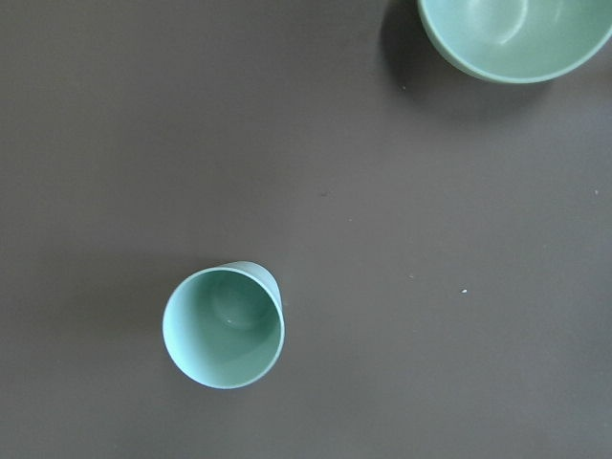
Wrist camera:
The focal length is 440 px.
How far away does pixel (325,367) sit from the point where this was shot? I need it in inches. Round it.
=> 14 inches
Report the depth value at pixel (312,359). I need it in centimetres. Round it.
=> 36 centimetres
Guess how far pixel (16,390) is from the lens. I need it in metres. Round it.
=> 0.37 metres
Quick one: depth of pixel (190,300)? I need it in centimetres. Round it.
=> 32 centimetres
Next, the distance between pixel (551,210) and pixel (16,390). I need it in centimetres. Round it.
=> 46 centimetres
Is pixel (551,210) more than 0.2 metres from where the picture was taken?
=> yes
